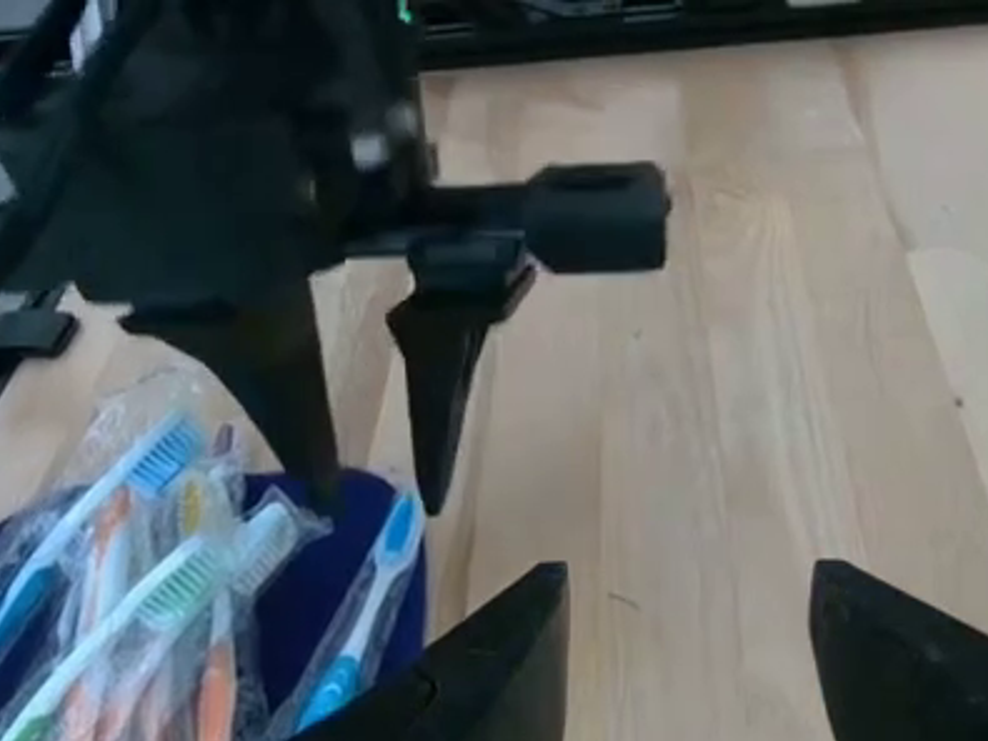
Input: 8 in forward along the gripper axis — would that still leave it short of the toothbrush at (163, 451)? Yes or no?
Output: No.
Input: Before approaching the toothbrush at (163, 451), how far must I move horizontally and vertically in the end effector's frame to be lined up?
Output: Left by 15.8 cm / down by 3.7 cm.
